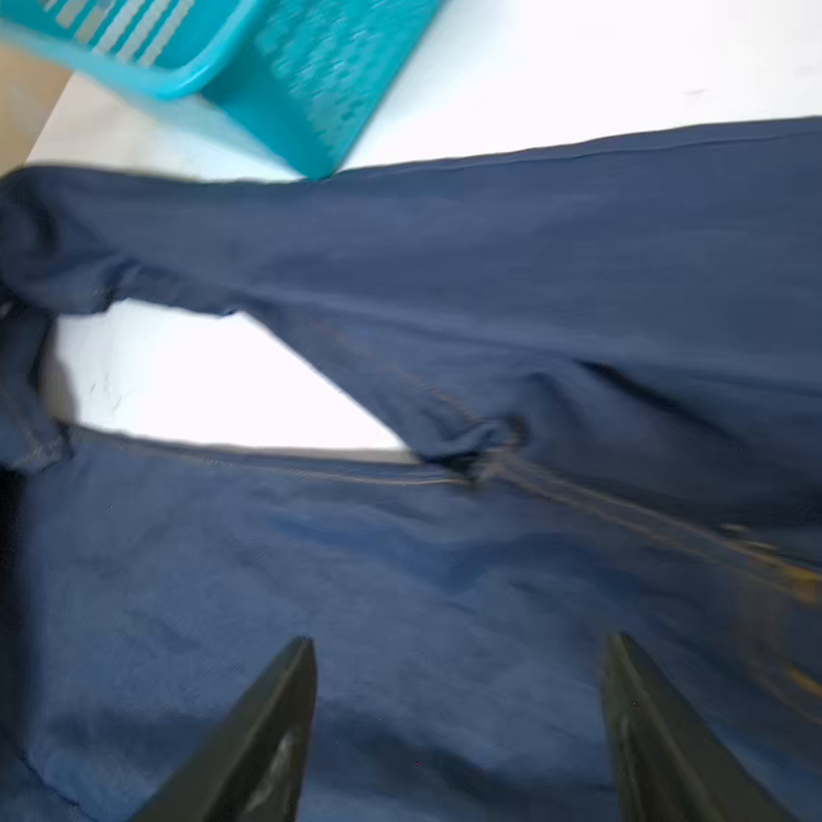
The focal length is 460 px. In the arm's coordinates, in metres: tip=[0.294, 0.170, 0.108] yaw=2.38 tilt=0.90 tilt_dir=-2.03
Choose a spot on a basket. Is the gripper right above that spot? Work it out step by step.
Basket: at (293, 64)
Spot straight below the gripper: (538, 632)
Gap right in the image ~ -0.099 m
Gap up in the image ~ 0.256 m
Image right, in the arm's axes = (cos(yaw), sin(yaw)) = (cos(2.38), sin(2.38)) = (-0.724, 0.690)
Image up, in the arm's axes = (-sin(yaw), cos(yaw)) = (-0.690, -0.724)
Move = gap right * image right + gap up * image up = -0.099 * (-0.724, 0.690) + 0.256 * (-0.690, -0.724) = (-0.105, -0.254) m
Goal = tip + move = (0.294, 0.170) + (-0.105, -0.254) = (0.189, -0.084) m
Length of the move = sqrt((-0.105)**2 + (-0.254)**2) = 0.275 m
Lined up (within 0.02 m)? 0.275 >= 0.02, so no
